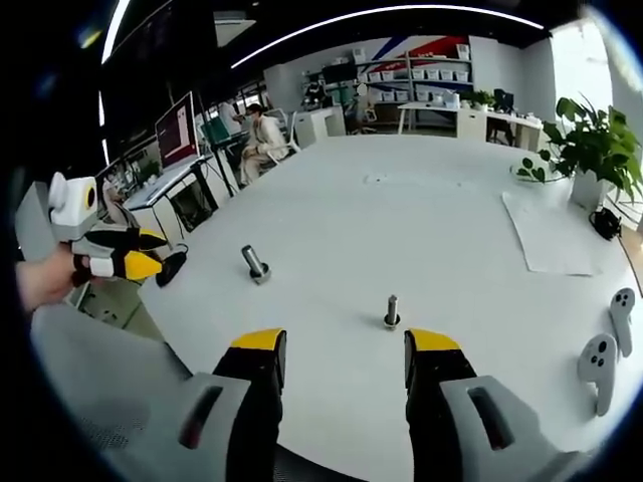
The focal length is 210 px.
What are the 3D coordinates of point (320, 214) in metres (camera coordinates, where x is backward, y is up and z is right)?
(-0.473, 0.056, -0.035)

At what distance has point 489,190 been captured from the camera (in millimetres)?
439

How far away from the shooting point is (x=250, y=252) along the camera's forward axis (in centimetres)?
30.8

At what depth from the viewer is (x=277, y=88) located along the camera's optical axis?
525.8cm

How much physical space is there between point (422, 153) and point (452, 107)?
2.643m

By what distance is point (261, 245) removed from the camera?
16.70 inches

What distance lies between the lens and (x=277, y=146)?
7.554 ft

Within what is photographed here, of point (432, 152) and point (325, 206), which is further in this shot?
point (432, 152)

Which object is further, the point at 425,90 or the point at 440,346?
the point at 425,90

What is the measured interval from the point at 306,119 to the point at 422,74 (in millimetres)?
3410

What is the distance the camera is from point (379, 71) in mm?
4410

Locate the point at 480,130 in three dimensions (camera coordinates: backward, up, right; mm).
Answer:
(-2082, 1467, 1929)

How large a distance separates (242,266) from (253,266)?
0.078 m

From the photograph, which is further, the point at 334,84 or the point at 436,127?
the point at 436,127

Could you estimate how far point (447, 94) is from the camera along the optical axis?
244.0cm

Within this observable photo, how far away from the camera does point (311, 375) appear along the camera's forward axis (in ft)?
0.681

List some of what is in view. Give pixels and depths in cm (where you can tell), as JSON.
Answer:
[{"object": "thin stud", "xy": [390, 311], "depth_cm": 21.9}, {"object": "potted plant", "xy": [592, 151]}, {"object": "paper sheet", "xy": [548, 236]}, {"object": "thick stud", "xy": [253, 263], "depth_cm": 31.7}]

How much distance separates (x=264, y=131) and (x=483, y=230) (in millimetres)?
2523
